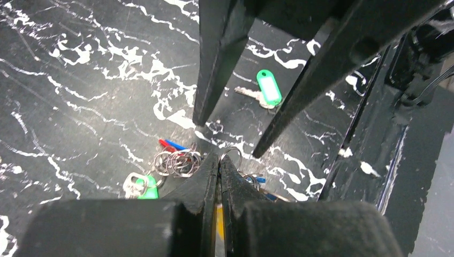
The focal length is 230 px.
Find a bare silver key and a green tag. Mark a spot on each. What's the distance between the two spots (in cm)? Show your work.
Bare silver key: at (252, 93), depth ≈ 28.4 cm
Green tag: at (265, 77), depth ≈ 29.2 cm
Offset in the image plane ≈ 2.8 cm
Depth offset = 29.2 − 28.4 = 0.8 cm
Straight-line distance = √(offset in the image plane² + depth offset²) = √(2.8² + 0.8²) = 2.9 cm
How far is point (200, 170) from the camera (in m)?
0.109
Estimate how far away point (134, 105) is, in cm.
25.8
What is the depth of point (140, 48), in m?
0.277
